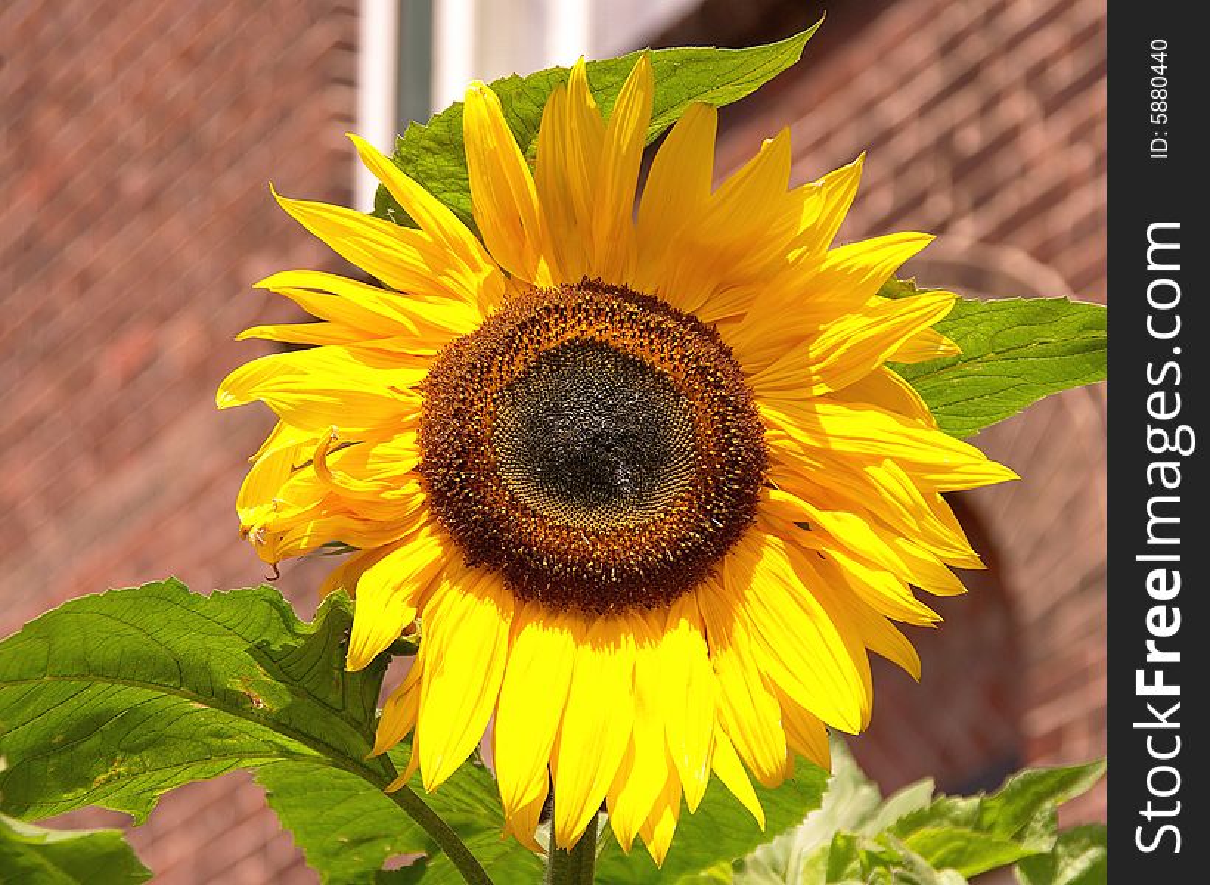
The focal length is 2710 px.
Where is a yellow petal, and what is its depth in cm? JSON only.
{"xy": [881, 441], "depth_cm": 75.1}
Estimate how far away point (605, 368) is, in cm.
80.8
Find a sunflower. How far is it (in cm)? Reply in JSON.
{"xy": [614, 463], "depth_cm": 79.7}
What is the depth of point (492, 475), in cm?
78.4
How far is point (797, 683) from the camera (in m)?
0.748
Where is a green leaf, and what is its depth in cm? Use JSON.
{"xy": [604, 78], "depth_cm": 77.1}
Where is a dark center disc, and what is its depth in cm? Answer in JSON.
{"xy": [592, 449], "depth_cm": 79.5}
